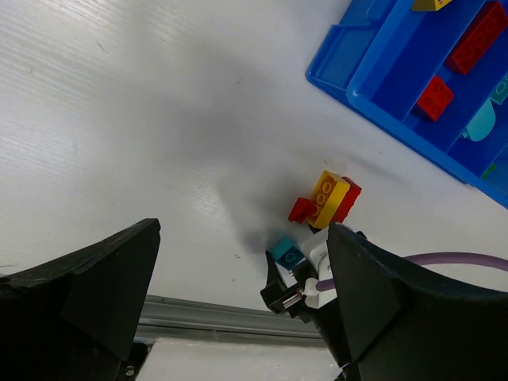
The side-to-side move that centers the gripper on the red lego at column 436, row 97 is 19.5 centimeters to the right.
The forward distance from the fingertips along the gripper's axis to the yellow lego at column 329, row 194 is 14.9 centimeters.
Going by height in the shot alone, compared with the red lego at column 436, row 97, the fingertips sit lower.
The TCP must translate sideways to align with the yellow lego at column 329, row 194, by 9.2 centimeters to the right.
